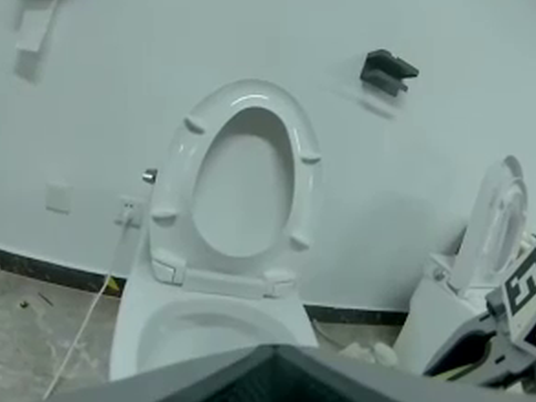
**teleop here, will the white toilet seat seen at [183, 253] fit between the pads at 100 mm open?**
no

